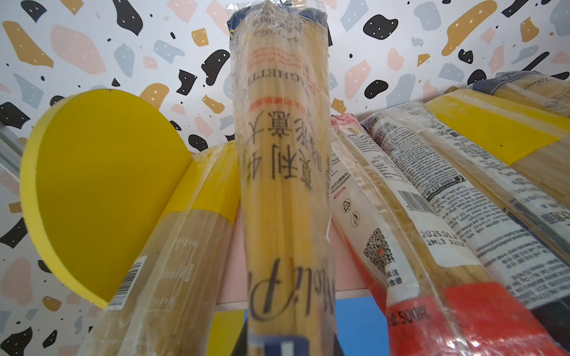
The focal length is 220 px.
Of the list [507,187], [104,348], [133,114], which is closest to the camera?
[104,348]

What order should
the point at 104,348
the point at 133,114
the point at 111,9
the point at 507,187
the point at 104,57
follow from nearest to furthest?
the point at 104,348 → the point at 507,187 → the point at 133,114 → the point at 111,9 → the point at 104,57

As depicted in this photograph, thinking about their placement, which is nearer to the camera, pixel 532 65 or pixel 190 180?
pixel 190 180

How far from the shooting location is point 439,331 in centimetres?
9.9

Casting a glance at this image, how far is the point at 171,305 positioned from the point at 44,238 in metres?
0.091

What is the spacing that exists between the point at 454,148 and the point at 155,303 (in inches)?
10.26

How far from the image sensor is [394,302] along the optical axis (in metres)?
0.113

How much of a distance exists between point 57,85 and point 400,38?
20.68 inches

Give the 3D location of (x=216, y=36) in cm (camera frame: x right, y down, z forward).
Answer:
(-9.8, -18.8, 33.5)

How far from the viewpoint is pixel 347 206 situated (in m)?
0.171

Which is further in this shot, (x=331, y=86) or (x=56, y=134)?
(x=331, y=86)

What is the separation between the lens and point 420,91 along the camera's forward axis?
38.6 centimetres

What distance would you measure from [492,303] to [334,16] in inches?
13.91

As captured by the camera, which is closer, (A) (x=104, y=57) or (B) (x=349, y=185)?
(B) (x=349, y=185)

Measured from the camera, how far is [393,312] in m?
0.112

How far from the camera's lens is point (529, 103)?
9.13 inches

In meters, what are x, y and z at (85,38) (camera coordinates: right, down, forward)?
(-0.275, -0.179, 0.329)

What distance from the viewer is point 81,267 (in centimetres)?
15.8

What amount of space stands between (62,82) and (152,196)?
279 mm

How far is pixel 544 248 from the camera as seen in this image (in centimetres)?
11.9

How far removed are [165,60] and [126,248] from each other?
273 millimetres

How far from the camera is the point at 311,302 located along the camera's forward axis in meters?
0.055

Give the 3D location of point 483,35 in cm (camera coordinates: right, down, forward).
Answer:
(30.1, -20.0, 34.2)
